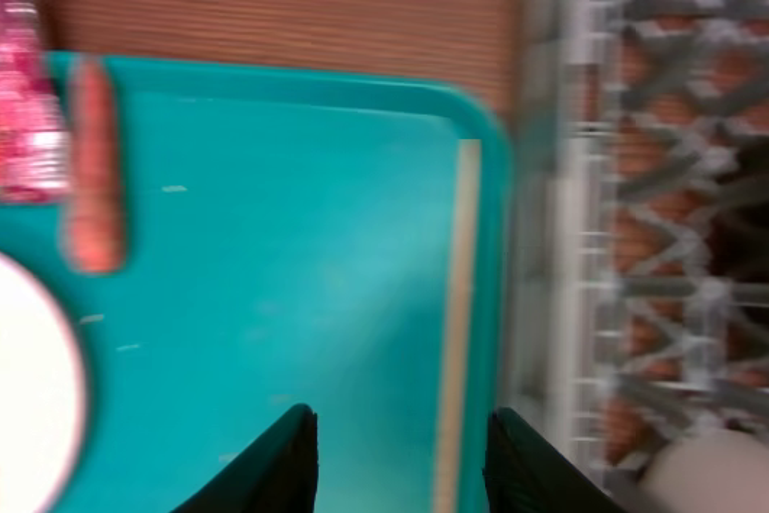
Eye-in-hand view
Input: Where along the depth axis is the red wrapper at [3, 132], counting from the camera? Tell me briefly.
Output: About 26.9 cm.
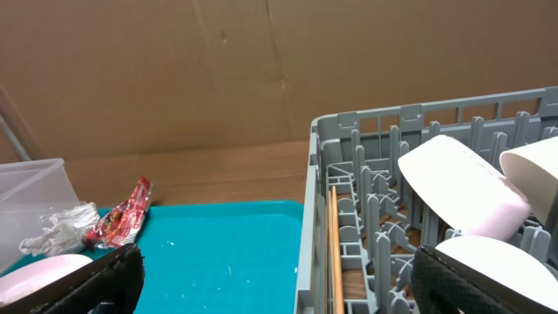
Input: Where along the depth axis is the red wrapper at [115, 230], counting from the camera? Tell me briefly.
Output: About 42.1 cm.
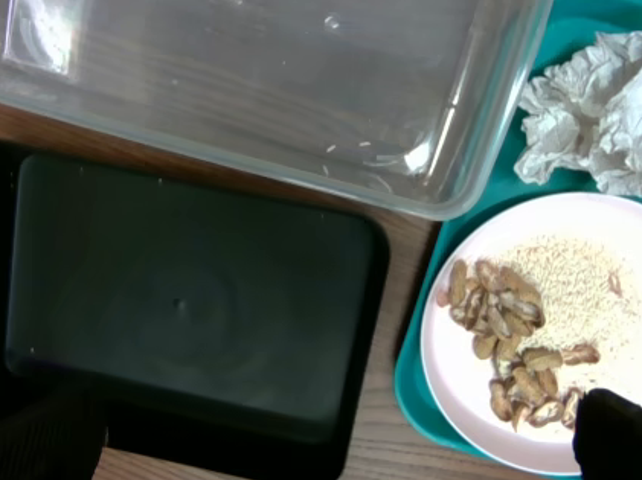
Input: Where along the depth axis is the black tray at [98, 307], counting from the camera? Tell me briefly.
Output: About 35.1 cm.
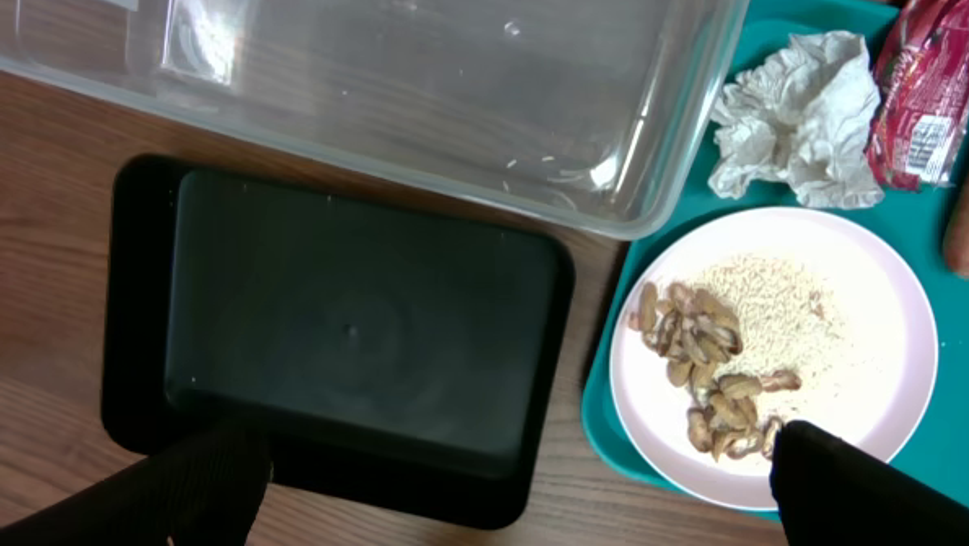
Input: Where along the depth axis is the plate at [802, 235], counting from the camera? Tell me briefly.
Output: About 30.3 cm.
